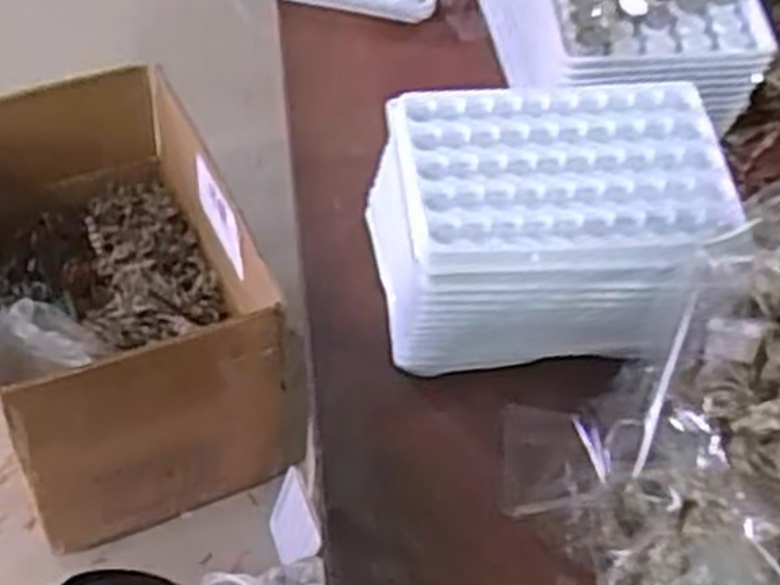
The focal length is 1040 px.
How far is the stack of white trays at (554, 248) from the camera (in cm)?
42.7
